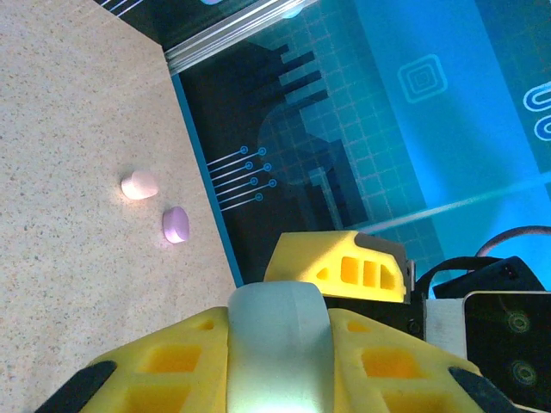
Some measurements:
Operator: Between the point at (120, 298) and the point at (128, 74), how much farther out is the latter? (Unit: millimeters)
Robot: 171 millimeters.
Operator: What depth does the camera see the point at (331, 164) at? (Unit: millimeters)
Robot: 686 millimeters.
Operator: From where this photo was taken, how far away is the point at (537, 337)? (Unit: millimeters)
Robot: 127 millimeters.
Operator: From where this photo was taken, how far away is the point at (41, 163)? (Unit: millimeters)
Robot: 372 millimeters.
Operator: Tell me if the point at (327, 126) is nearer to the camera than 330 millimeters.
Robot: No.
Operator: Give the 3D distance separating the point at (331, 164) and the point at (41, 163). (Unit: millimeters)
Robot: 491 millimeters.
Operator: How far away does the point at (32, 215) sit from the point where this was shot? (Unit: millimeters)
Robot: 343 millimeters.
